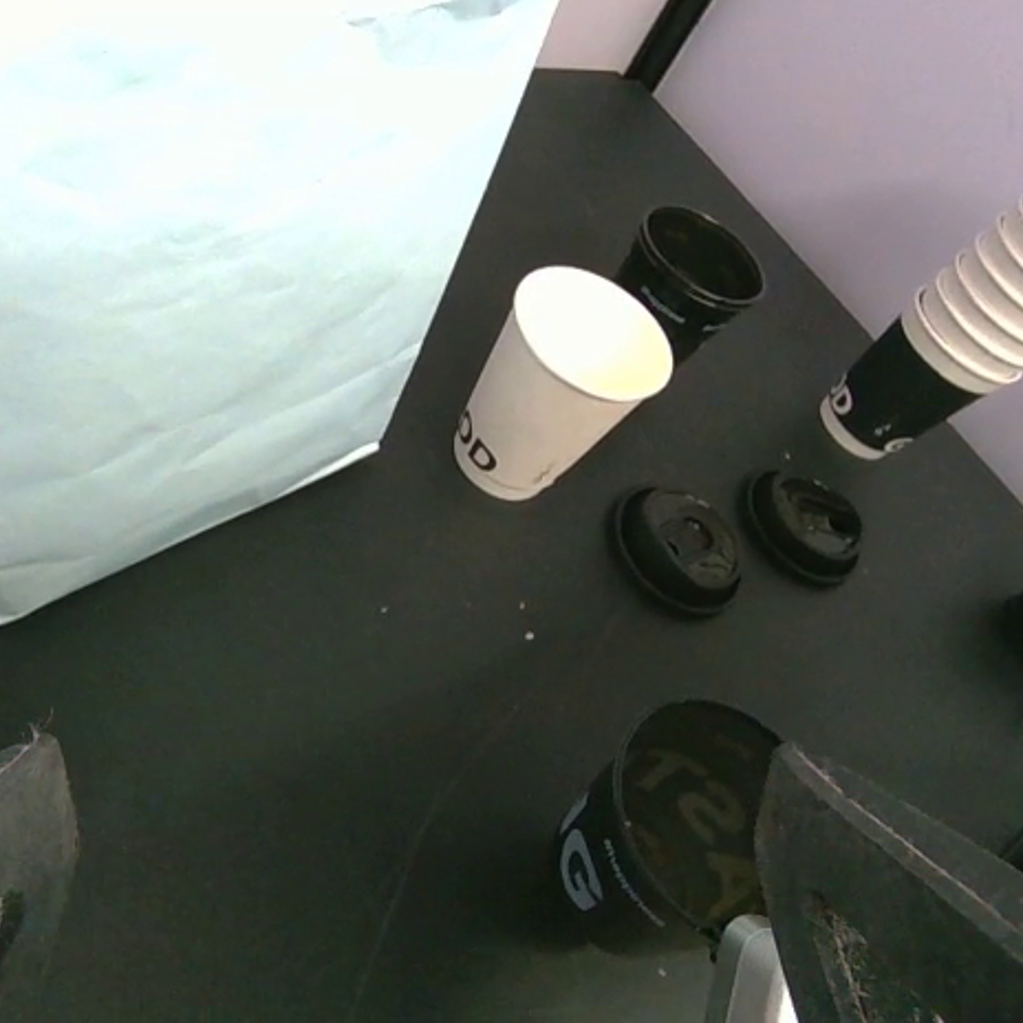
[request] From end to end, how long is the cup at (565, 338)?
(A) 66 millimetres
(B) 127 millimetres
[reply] B
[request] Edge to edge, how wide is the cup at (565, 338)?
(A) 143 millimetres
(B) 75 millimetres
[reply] B
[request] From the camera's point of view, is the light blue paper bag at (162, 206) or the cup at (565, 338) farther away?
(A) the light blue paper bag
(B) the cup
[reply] B
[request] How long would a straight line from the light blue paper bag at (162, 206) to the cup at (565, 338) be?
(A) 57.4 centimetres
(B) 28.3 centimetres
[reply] B
